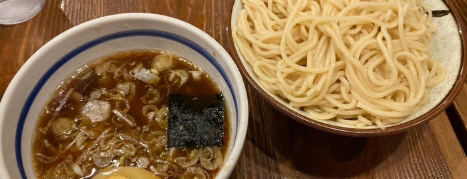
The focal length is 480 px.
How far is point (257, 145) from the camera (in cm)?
42.1
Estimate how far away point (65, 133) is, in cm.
36.3
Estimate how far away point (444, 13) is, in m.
0.450
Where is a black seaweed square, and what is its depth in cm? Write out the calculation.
Location: (196, 121)
Edges: (167, 129), (223, 112)
Size in the image = √((223 − 167)² + (129 − 112)²) = 59 px
True size ≈ 4.6 cm
Depth = focal length × true size ÷ size in the image = 480 × 4.6 ÷ 59 = 37.4 cm
